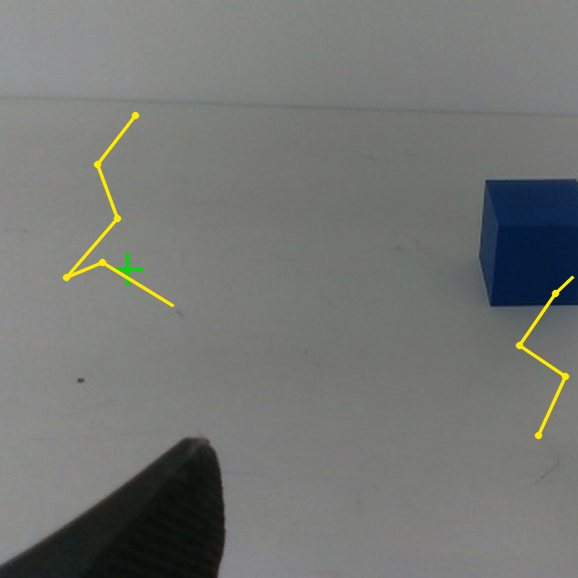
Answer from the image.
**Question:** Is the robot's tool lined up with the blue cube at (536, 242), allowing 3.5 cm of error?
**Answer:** No.

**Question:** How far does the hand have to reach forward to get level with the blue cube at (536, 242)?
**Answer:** 26.2 cm.

